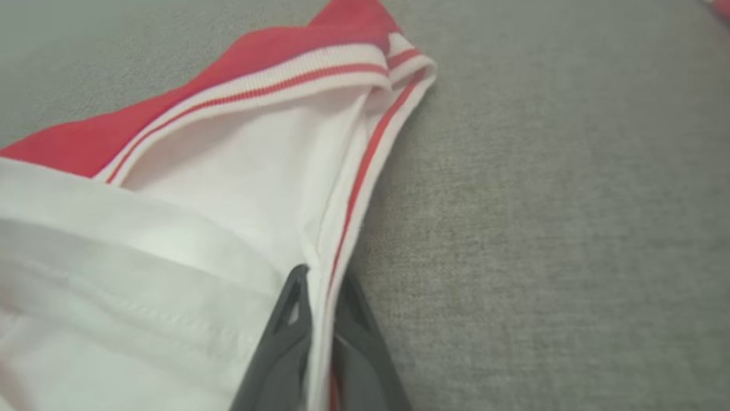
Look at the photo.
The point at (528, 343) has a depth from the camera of 3.2 inches.
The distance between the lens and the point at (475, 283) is 3.5 inches.
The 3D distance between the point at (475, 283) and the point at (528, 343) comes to 0.6 inches.
